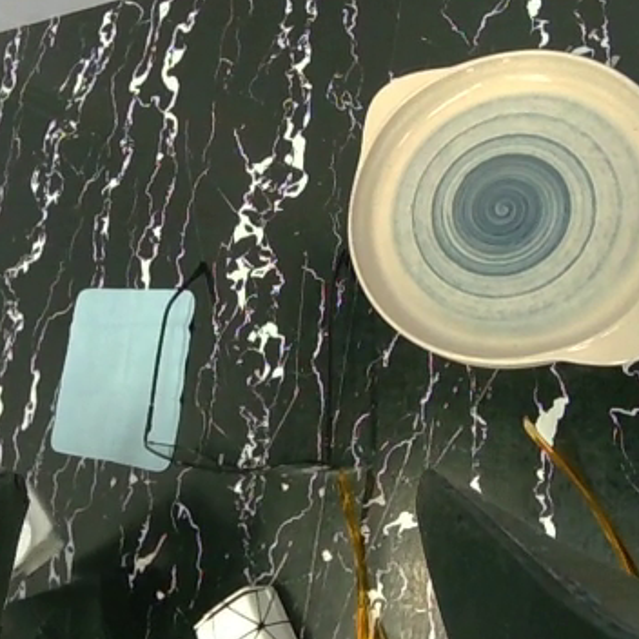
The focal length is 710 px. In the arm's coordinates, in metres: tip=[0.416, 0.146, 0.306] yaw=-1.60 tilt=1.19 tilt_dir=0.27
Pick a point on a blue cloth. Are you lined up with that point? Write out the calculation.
Blue cloth: pixel (108, 373)
Going straight down, the gripper lands at: (547, 356)
Offset right in the image ≈ -0.321 m
Offset up in the image ≈ -0.003 m
Image right, in the arm's axes = (cos(yaw), sin(yaw)) = (cos(-1.60), sin(-1.60)) = (-0.029, -1.000)
Image up, in the arm's axes = (-sin(yaw), cos(yaw)) = (1.000, -0.029)
Move = offset right × image right + offset up × image up = -0.321 × (-0.029, -1.000) + (-0.003) × (1.000, -0.029) = (0.006, 0.321) m
New position = tip + move = (0.416, 0.146) + (0.006, 0.321) = (0.422, 0.467) m
Distance to move = √(0.006² + 0.321²) = 0.321 m
Lined up (within 0.02 m)? 0.321 ≥ 0.02, so no
